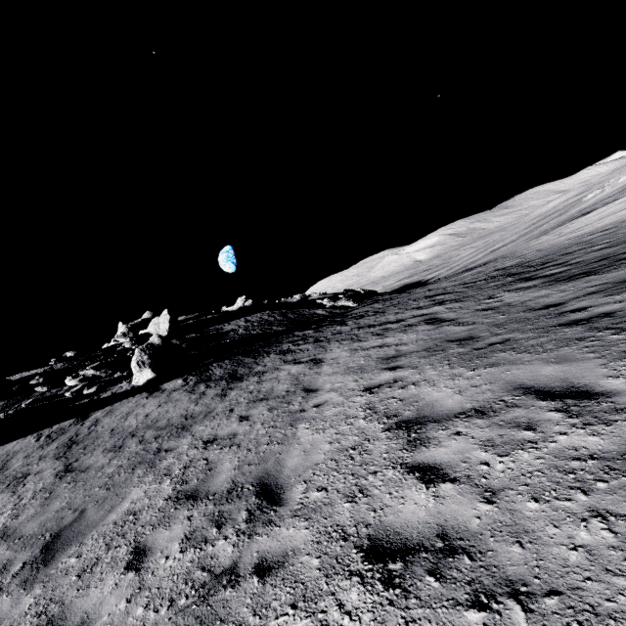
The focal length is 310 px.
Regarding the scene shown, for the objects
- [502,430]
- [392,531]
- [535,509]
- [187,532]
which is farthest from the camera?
[187,532]

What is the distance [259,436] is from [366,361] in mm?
4034

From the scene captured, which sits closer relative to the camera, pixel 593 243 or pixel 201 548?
pixel 201 548

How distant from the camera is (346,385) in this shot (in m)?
7.74

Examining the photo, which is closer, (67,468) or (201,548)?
(201,548)

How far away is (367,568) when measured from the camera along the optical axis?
272 centimetres

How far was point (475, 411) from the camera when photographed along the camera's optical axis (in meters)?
4.30

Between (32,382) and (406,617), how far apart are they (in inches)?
918

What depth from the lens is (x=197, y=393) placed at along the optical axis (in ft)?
41.2

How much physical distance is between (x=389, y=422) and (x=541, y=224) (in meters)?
55.5

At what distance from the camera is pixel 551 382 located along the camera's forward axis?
164 inches

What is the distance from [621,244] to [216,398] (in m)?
15.9

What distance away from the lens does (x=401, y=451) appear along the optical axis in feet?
13.7

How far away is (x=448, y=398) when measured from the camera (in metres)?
4.96

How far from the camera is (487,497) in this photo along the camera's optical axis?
9.53ft

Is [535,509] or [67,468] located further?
[67,468]

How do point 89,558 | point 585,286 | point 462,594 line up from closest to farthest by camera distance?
1. point 462,594
2. point 89,558
3. point 585,286

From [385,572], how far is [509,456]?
5.65 ft

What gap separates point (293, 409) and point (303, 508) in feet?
12.4

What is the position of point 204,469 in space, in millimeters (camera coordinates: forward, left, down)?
(6168, 2130, 3094)

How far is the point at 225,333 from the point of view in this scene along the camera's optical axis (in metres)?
27.0

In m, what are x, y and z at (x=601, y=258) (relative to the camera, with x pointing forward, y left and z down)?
(10.81, -9.95, -1.88)

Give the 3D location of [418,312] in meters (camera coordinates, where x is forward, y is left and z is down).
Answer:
(14.18, -4.76, -0.02)
